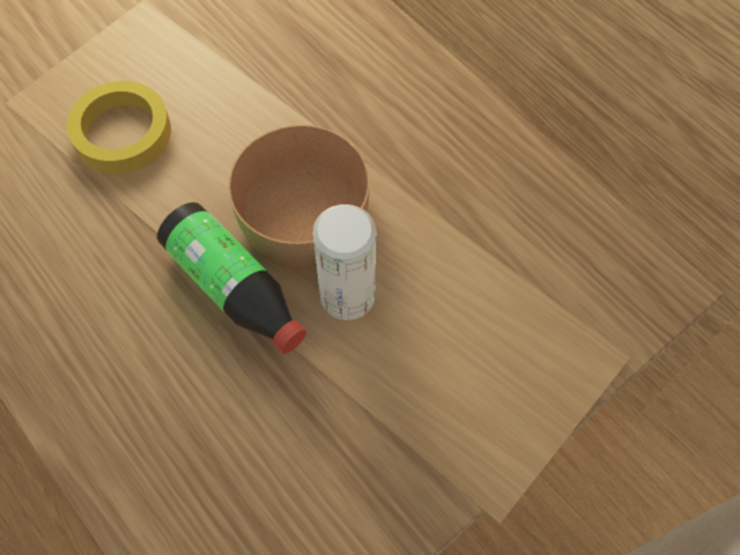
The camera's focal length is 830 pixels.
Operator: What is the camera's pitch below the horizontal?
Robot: about 63°
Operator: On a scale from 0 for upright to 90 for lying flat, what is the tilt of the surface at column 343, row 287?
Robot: about 0°
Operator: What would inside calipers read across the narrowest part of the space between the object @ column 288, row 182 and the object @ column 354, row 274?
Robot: about 1.1 centimeters
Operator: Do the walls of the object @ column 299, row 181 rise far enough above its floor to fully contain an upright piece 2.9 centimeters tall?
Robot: yes
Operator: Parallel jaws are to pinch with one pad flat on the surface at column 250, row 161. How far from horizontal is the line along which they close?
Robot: about 3°
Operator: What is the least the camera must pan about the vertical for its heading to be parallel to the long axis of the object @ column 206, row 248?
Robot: about 44°
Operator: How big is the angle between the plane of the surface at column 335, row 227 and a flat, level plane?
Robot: about 0°
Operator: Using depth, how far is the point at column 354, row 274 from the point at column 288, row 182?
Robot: about 19.8 centimeters
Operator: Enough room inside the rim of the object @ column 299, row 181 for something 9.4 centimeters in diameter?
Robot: yes
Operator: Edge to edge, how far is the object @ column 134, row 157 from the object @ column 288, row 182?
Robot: about 10.5 centimeters
